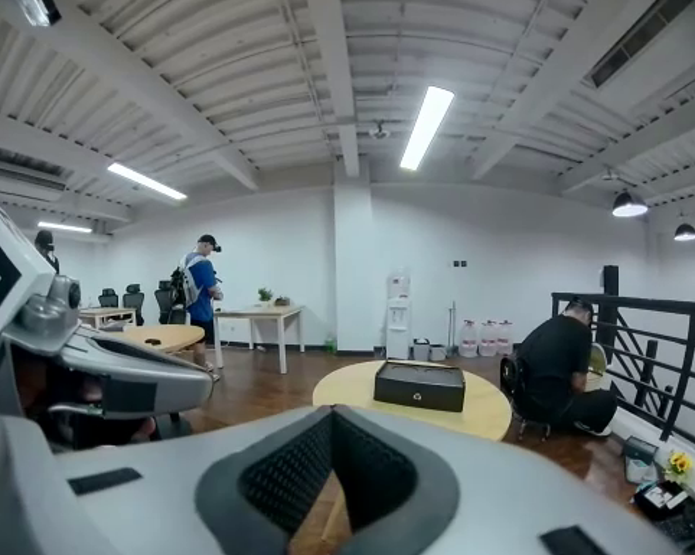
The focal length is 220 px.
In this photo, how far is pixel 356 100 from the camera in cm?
195.9

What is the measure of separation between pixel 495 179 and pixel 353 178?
7.292 feet

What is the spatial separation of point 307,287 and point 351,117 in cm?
227.8

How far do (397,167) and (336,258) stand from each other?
1.680 m

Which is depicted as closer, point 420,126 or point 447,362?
point 420,126

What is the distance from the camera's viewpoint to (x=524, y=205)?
9.699 feet

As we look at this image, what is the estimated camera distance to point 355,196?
10.094ft

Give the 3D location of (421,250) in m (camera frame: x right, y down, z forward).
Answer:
(1.081, -0.408, 3.128)

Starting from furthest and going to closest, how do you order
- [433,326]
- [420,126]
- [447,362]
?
[433,326] > [447,362] > [420,126]

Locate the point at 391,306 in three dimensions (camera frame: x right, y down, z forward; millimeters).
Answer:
(592, 381, 2882)

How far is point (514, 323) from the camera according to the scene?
2.903 m

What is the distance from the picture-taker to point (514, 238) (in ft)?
9.750

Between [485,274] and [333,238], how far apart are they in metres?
2.332

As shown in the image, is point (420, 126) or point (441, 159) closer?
point (420, 126)

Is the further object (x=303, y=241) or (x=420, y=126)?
(x=303, y=241)

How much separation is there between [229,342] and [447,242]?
3.835m

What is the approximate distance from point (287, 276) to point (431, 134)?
2599 mm

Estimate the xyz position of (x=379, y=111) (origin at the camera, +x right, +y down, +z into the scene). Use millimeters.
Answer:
(376, -1835, 2139)

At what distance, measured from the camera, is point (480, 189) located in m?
3.061

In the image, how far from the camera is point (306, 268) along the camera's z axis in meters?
3.275

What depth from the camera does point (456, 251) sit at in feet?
10.105

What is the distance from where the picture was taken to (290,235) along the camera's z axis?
3.307 metres

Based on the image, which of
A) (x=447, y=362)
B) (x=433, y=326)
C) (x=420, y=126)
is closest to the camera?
(x=420, y=126)
